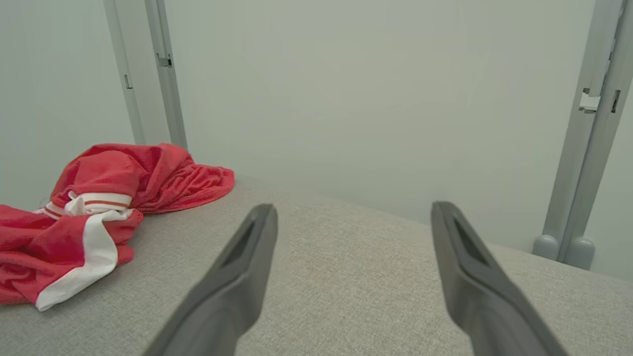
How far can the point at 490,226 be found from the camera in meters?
0.698

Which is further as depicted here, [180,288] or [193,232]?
[193,232]

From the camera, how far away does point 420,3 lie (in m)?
0.643

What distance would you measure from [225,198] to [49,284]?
0.239 metres

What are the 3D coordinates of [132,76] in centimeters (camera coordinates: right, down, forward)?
(-45.3, -25.2, 99.3)

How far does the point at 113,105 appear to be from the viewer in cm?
96.1

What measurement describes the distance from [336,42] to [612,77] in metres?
0.460

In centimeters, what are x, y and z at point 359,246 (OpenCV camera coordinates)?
(4.7, 7.3, 41.1)

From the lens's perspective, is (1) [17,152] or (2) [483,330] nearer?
(2) [483,330]

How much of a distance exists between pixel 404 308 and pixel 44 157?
0.866 metres

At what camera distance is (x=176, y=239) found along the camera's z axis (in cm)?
43.5

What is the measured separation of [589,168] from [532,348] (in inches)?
25.94

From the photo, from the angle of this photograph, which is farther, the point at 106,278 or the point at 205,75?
the point at 205,75

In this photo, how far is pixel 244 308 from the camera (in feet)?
0.273

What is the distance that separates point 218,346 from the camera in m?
0.071

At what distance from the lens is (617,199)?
57.9cm

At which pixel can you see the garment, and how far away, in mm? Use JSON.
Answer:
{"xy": [70, 232], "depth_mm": 343}

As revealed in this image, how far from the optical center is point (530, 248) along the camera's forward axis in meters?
0.671
